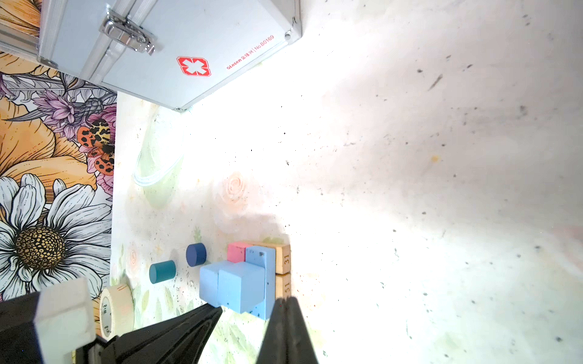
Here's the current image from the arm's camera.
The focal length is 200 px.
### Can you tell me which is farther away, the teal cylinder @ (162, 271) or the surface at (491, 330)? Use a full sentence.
Of the teal cylinder @ (162, 271) and the surface at (491, 330), the more remote from the camera is the teal cylinder @ (162, 271).

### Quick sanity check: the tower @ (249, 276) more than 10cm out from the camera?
yes

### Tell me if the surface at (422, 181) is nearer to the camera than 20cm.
yes

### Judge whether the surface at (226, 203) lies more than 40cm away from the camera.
no

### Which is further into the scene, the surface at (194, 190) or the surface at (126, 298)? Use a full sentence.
Of the surface at (194, 190) and the surface at (126, 298), the one sitting further away is the surface at (126, 298).

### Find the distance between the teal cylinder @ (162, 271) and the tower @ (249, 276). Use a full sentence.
Measured point to point, the teal cylinder @ (162, 271) and the tower @ (249, 276) are 24.1cm apart.

